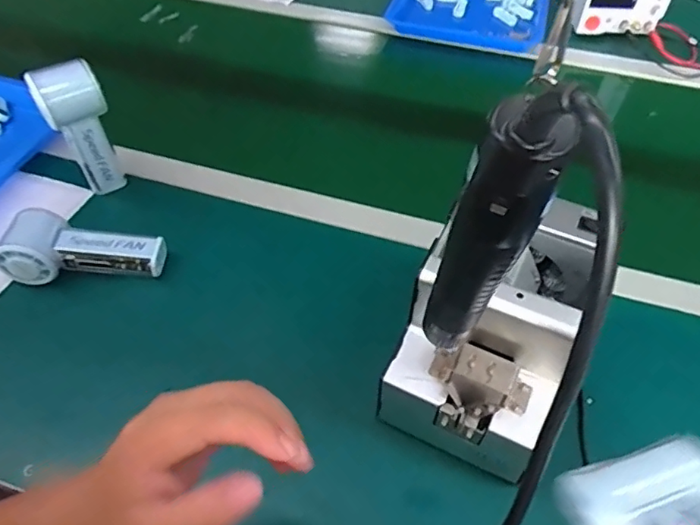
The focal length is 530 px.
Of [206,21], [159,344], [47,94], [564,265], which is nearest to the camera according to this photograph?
[564,265]

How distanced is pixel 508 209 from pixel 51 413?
0.57 m

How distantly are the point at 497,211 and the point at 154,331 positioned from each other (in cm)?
48.5

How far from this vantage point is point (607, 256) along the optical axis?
15.6cm

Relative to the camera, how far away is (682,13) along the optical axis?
3.226ft

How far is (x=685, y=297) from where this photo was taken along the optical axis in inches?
21.87

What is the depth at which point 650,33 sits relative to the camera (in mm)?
879

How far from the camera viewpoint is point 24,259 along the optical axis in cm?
52.0

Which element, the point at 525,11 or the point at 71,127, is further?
the point at 525,11

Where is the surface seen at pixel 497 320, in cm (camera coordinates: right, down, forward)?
(10.7, 4.2, 38.5)

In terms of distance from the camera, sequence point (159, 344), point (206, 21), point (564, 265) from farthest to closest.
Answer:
point (206, 21) → point (159, 344) → point (564, 265)

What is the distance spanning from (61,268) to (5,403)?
16.9 centimetres

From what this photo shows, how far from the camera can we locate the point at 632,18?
869 mm

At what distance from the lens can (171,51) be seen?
0.96m

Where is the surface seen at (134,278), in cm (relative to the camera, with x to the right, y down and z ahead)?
(-23.0, 1.7, 57.0)

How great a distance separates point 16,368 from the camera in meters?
0.57

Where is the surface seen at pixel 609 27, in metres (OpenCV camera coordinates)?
(0.427, -0.387, 0.879)

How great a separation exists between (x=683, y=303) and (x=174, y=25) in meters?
0.90

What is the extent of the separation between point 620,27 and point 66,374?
95.9 cm

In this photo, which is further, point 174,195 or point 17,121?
point 17,121

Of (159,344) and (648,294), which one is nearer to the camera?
(648,294)

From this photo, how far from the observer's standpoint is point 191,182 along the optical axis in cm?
63.5

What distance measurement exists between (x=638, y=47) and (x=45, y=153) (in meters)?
0.91
